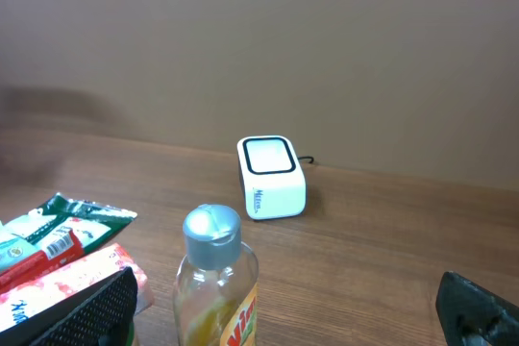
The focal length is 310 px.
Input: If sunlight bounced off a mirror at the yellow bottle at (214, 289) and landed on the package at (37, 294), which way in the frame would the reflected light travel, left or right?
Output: Left.
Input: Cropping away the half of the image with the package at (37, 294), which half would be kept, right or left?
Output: Right.
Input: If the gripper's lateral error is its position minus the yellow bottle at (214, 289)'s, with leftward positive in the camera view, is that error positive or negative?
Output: Negative.
